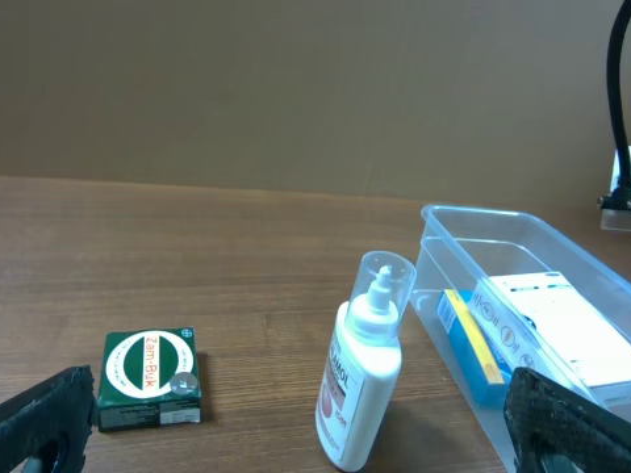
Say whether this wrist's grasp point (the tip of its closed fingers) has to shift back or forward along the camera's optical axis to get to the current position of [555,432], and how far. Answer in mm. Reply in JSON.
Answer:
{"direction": "back", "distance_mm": 17}

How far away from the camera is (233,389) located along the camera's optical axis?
307 mm

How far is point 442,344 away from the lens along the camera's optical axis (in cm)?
37.8

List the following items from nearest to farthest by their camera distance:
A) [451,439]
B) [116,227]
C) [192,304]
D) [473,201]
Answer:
[451,439] → [192,304] → [116,227] → [473,201]

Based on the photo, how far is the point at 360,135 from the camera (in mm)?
598

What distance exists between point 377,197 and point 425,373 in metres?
0.351

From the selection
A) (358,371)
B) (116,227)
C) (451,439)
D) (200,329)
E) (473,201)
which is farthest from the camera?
(473,201)

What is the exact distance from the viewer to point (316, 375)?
13.05 inches

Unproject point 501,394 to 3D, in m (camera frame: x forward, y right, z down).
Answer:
(0.313, 0.136, 0.116)

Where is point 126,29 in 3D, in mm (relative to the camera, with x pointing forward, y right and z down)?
(473, -213, -234)

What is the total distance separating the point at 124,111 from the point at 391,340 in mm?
454

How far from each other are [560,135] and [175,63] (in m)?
0.567

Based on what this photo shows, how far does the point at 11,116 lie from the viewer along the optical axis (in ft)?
1.630

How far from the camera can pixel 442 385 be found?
1.129 ft

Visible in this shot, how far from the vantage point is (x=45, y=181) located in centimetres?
53.3

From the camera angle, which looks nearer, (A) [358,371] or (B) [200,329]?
(A) [358,371]

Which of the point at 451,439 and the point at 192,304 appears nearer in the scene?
the point at 451,439

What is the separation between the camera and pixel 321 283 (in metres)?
0.443

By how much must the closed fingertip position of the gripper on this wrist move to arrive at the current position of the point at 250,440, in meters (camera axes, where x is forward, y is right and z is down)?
(0.179, -0.039, 0.098)

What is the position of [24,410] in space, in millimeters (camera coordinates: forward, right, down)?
(71, -50, 30)

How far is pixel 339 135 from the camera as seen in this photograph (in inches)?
23.31

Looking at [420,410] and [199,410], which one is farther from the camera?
[420,410]

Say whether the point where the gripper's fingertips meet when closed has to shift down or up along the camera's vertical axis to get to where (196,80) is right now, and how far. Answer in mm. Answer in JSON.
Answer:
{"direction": "up", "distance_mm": 224}

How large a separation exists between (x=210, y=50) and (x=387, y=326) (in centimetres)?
41.9

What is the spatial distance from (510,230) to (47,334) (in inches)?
16.76

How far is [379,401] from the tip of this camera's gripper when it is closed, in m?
0.150

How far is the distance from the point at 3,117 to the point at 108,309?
31.7 centimetres
